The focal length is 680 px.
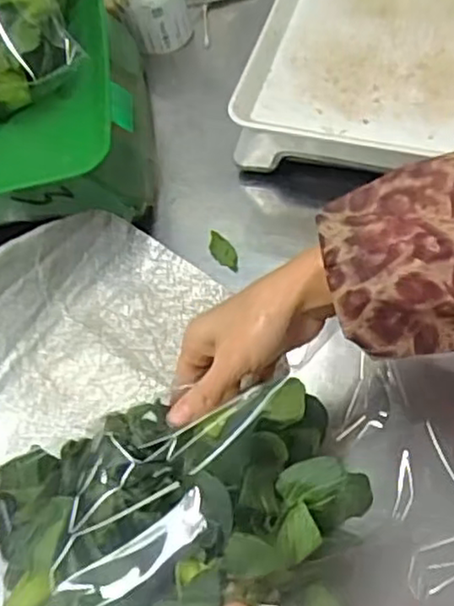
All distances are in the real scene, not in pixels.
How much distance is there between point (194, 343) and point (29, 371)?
0.575 ft

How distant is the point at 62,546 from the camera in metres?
0.388

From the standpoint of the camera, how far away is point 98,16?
0.610 m

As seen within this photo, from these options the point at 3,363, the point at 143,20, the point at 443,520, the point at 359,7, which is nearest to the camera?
the point at 443,520

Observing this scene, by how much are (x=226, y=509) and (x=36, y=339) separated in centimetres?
23.8

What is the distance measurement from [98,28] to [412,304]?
15.47 inches

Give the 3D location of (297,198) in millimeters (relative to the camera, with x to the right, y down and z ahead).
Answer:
(68, -99, 631)

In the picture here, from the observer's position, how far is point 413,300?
14.59 inches

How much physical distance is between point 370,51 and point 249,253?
8.09 inches

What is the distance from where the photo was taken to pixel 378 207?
0.392m

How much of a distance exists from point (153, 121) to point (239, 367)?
1.089 feet

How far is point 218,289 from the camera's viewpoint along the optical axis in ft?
1.879

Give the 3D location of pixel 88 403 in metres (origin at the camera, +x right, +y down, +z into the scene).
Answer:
(-0.106, 0.077, 0.539)

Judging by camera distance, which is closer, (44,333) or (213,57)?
(44,333)

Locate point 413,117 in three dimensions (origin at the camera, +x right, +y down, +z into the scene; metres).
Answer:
(0.152, -0.151, 0.531)

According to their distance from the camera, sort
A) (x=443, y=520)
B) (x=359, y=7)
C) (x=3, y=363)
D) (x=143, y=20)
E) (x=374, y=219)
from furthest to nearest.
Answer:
(x=143, y=20)
(x=359, y=7)
(x=3, y=363)
(x=443, y=520)
(x=374, y=219)

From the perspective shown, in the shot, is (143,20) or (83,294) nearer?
(83,294)

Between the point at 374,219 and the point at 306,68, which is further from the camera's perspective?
the point at 306,68

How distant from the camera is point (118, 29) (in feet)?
2.255

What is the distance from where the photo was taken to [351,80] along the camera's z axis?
0.560m

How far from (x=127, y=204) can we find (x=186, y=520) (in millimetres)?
302

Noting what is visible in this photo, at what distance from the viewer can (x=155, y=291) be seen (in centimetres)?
57.8

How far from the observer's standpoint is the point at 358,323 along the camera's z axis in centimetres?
38.7
